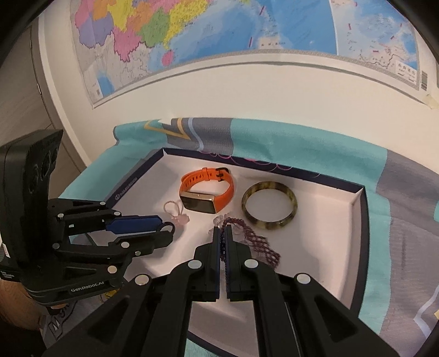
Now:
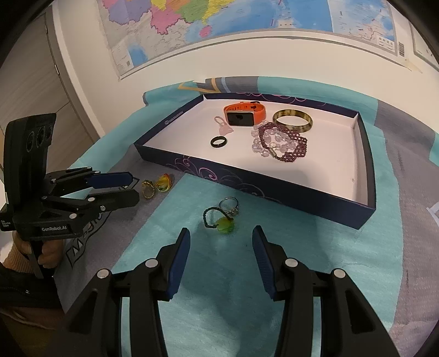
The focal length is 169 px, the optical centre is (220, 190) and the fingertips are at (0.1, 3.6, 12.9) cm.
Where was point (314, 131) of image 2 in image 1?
[297, 220]
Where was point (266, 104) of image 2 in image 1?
[236, 171]
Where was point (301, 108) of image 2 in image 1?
[284, 179]
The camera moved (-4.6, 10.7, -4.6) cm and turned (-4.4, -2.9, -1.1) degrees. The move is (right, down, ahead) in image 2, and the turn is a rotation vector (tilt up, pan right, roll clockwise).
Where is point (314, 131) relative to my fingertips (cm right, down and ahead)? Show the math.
Match in image 1: (297, 220)
Lens distortion: too large to triangulate
Estimated depth ≈ 20.0 cm
Right of the camera ≈ 13.1 cm
Down from the camera ≈ -8.1 cm
Offset = (right, down, depth) - fingertips = (13.1, -8.1, 20.0) - (0.1, 3.6, 12.9) = (13.0, -11.7, 7.1) cm
Would the fingertips close on that exact spot? no
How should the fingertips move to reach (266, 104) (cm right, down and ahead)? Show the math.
Match in image 1: (236, 171)
Lens distortion: too large to triangulate
Estimated depth ≈ 25.5 cm
Right of the camera ≈ 7.9 cm
Down from the camera ≈ -14.7 cm
Offset = (right, down, depth) - fingertips = (7.9, -14.7, 25.5) - (0.1, 3.6, 12.9) = (7.8, -18.3, 12.6) cm
Would the fingertips close on that exact spot? no
